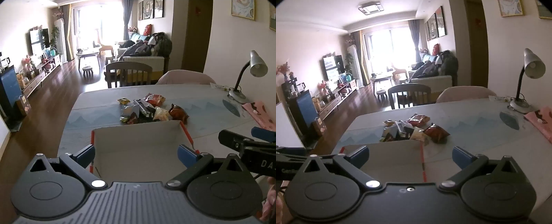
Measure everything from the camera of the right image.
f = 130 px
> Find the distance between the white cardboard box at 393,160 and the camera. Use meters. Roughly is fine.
About 0.43 m
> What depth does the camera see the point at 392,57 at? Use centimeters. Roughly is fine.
About 460 cm
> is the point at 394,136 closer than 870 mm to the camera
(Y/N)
Y
